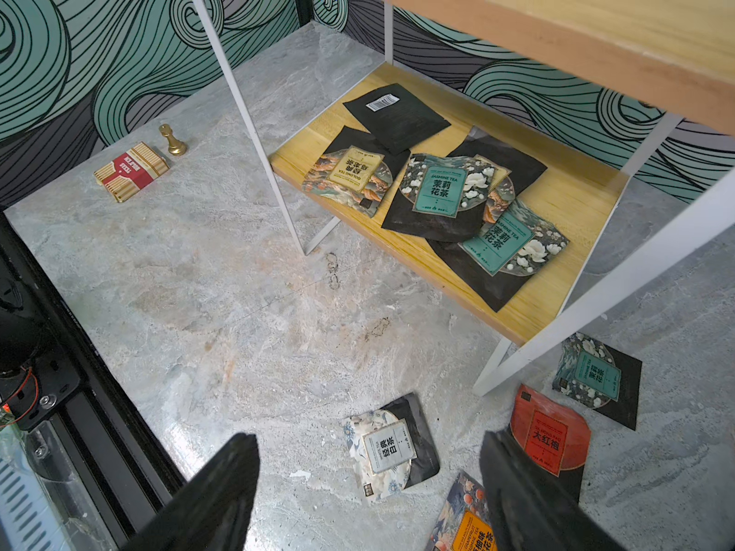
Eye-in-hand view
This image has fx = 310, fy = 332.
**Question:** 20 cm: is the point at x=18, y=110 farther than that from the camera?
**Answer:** yes

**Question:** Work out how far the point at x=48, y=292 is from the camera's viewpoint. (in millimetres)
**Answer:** 433 mm

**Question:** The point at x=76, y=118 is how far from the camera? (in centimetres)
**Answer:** 54.5 cm

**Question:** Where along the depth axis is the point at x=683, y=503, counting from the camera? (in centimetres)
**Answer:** 31.0 cm

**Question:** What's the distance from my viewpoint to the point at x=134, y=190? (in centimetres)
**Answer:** 50.3 cm

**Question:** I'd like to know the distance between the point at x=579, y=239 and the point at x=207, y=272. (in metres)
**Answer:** 0.441 m

